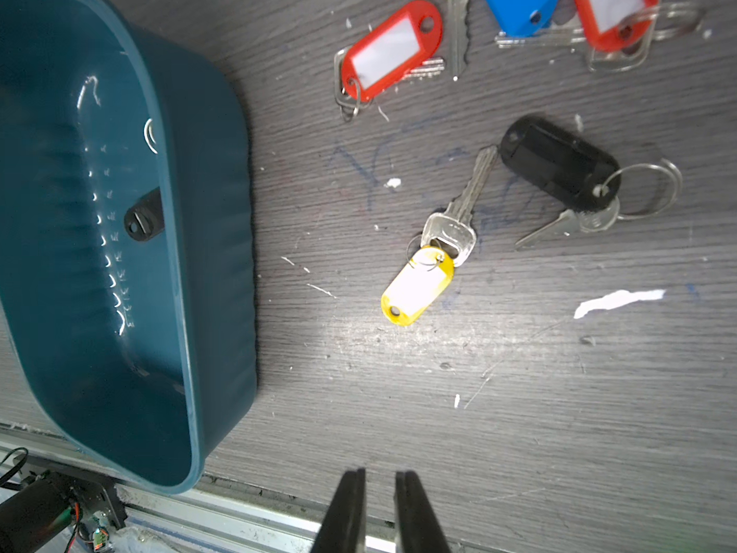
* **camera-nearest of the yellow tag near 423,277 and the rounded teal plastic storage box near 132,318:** yellow tag
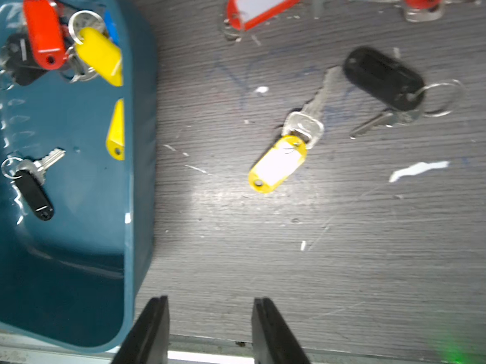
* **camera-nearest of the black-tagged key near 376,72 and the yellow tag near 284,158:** black-tagged key
